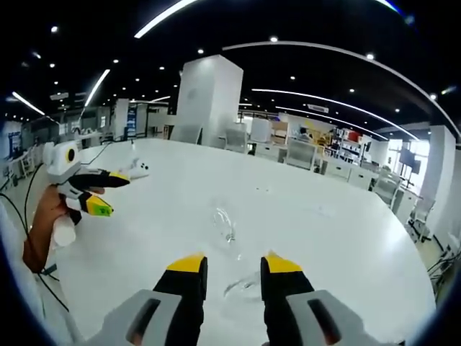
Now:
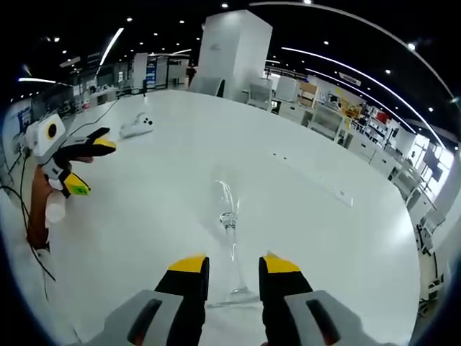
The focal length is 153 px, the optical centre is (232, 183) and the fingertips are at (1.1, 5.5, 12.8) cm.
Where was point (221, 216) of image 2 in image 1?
[220, 234]
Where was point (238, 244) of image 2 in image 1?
[239, 254]
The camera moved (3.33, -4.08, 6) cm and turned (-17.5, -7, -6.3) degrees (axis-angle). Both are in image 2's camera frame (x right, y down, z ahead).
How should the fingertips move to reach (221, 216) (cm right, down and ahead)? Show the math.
Match in image 1: (220, 234)
Lens distortion: too large to triangulate
Depth by eye ≈ 24.8 cm
Right of the camera ≈ -1.9 cm
Down from the camera ≈ 5.5 cm
Offset = (right, down, depth) − fingertips = (-1.9, 5.5, 24.8) − (1.1, 5.5, 12.8) = (-3.0, 0.0, 12.0) cm
Between the fingers? no
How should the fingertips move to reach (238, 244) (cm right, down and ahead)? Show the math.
Match in image 1: (239, 254)
Lens distortion: too large to triangulate
Depth by eye ≈ 21.2 cm
Right of the camera ≈ 0.8 cm
Down from the camera ≈ 9.0 cm
Offset = (right, down, depth) − fingertips = (0.8, 9.0, 21.2) − (1.1, 5.5, 12.8) = (-0.3, 3.5, 8.4) cm
Between the fingers? no
